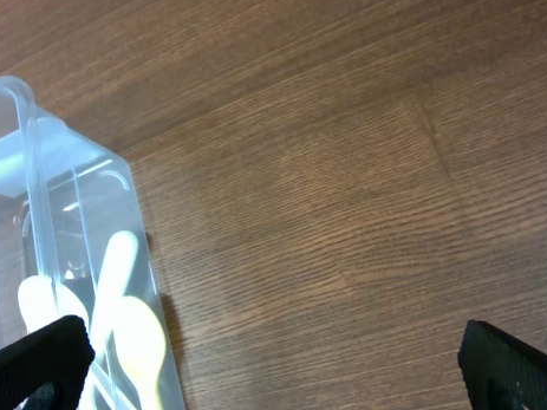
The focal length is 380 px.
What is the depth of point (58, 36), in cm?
34.0
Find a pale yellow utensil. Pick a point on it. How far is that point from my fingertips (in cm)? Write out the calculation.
Where the fingertips would meet: pixel (273, 336), depth ≈ 9.5 cm
Pale yellow utensil: pixel (137, 327), depth ≈ 24.3 cm
Ahead = object depth - fingertip depth = 24.3 - 9.5 = 14.8 cm
Right of the fingertips ≈ -8.7 cm
Down from the fingertips ≈ 4.9 cm
Distance = √(ahead² + right² + down²) = √(14.8² + (-8.7)² + 4.9²) = 17.9 cm
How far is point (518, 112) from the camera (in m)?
0.216
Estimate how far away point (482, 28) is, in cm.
23.2
